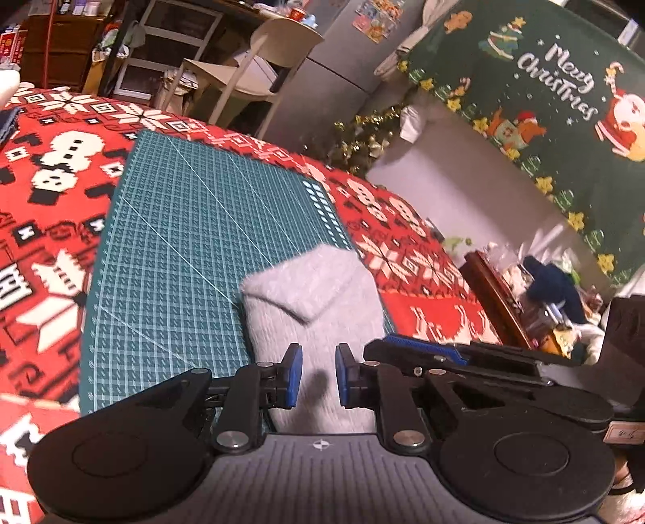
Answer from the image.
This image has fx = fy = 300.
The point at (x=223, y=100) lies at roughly 34.0 inches from the camera.
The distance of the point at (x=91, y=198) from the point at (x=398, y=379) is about 10.9 inches.
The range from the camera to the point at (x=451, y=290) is 19.5 inches.
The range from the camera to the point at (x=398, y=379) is 3.6 inches.
